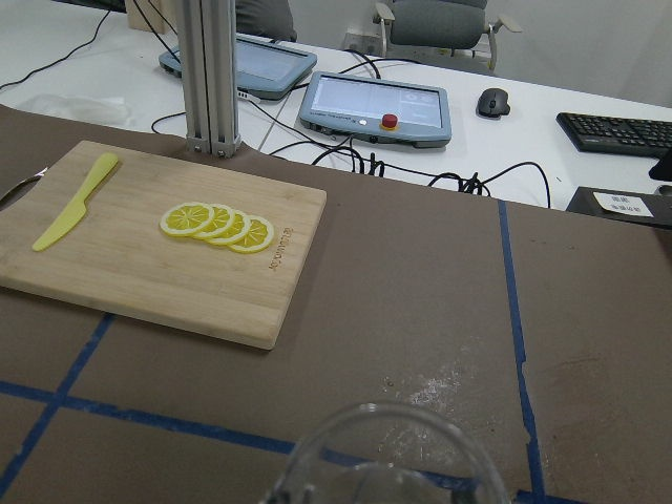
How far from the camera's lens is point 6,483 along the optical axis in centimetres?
34.6

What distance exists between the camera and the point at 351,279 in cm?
52.8

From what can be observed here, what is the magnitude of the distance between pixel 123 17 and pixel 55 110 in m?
0.568

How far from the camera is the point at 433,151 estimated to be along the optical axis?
938 millimetres

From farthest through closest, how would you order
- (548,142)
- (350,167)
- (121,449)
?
(548,142) → (350,167) → (121,449)

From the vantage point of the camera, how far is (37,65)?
102.3 cm

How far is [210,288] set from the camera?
476 mm

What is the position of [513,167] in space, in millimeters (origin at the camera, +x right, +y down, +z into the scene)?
(338, -159, 929)

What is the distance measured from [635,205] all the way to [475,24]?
1.588m

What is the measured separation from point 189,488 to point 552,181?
2.674 ft

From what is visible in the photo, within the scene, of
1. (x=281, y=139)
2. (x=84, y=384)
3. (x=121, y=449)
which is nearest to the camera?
(x=121, y=449)

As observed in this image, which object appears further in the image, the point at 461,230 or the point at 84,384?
the point at 461,230

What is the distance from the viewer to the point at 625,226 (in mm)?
656

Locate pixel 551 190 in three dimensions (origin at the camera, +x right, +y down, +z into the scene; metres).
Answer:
(0.392, -0.110, 0.888)

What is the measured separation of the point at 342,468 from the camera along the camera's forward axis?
37.7 centimetres

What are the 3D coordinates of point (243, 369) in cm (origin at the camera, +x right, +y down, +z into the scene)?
(-8.4, 10.6, 43.5)

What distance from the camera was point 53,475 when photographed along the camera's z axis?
353 mm

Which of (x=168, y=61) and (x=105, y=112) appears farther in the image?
(x=168, y=61)

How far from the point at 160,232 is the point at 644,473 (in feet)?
1.666

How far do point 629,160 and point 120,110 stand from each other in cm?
101.6

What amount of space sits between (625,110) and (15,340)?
1.303 metres

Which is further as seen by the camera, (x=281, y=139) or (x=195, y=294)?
(x=281, y=139)

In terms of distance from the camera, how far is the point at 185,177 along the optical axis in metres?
0.599
